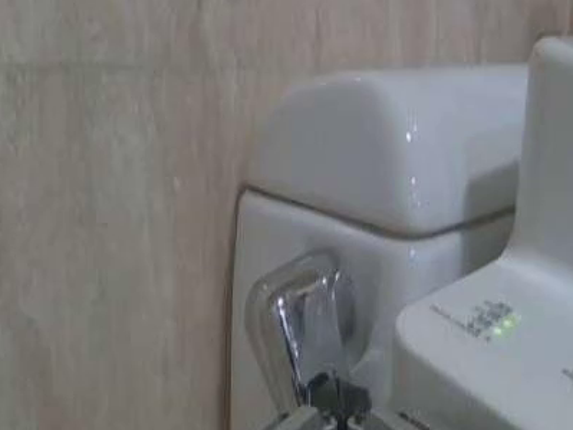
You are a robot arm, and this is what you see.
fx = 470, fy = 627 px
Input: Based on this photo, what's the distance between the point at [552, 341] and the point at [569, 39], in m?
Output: 0.105 m
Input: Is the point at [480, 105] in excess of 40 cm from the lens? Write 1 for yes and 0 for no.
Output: 0
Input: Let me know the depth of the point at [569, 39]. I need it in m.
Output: 0.202 m
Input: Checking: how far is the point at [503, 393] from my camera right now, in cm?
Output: 14.1 cm
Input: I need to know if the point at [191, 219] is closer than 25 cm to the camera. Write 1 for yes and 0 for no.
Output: 0
